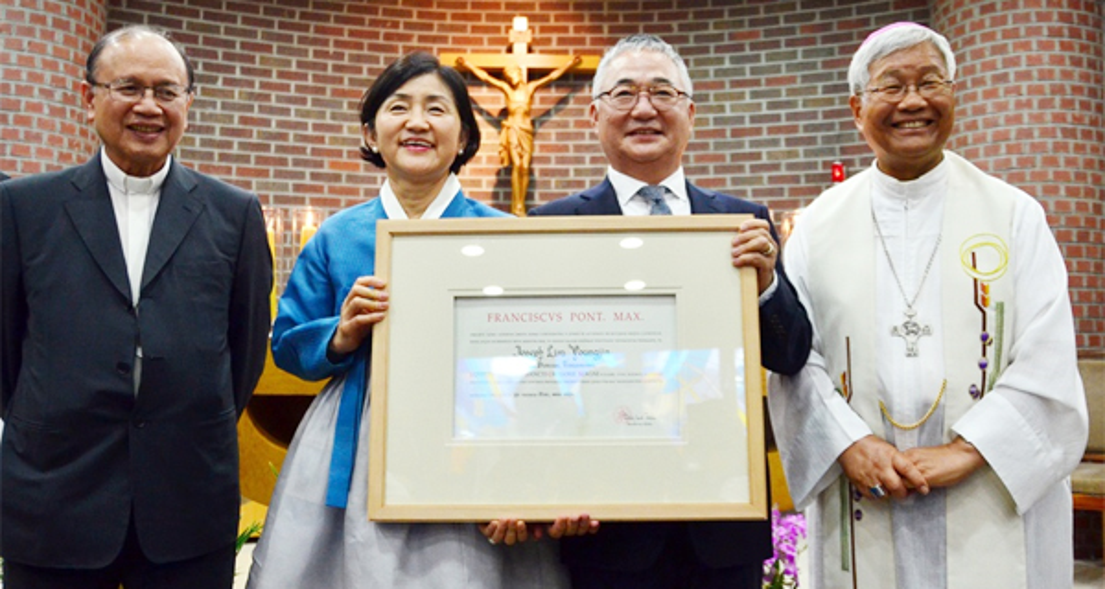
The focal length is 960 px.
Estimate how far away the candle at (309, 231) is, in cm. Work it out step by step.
Endpoints: (310, 207), (300, 250)
Actual size ≈ 22.6 cm
Size in the image = sqrt((310 - 300)^2 + (250 - 207)^2) = 44 px
Depth = focal length * actual size / size in the image = 960 * 22.6 / 44 = 493.1 cm
